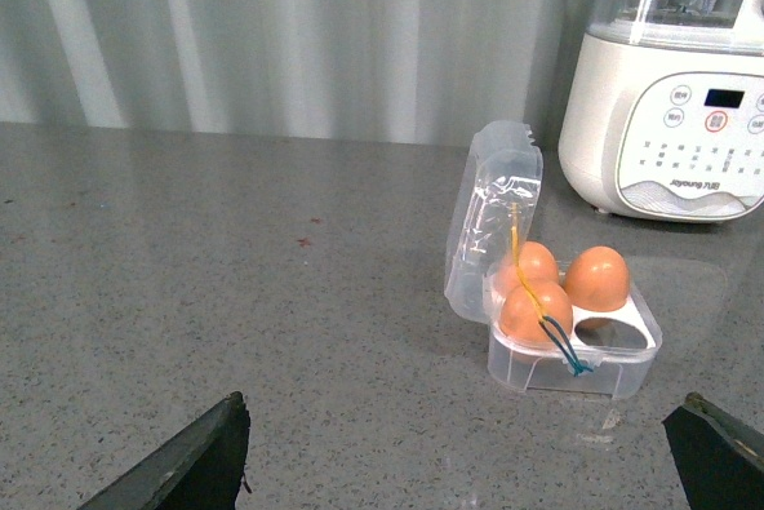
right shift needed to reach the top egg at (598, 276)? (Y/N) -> Y
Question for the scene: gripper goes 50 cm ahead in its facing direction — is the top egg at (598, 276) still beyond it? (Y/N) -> N
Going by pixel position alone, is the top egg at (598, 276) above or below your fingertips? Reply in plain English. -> In the image, the top egg at (598, 276) is above the fingertips.
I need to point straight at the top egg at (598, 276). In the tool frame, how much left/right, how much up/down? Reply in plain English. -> To line the gripper up with the top egg at (598, 276) in its own frame, it should move 10.9 cm to the right and 7.9 cm down.
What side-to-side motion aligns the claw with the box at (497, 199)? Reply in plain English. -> Relative to the jaws, the side-to-side position of the box at (497, 199) is 3.4 cm to the right.
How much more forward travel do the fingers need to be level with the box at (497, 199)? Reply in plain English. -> Moving straight along its axis, the tool tip reaches the level of the box at (497, 199) after 17.0 cm.
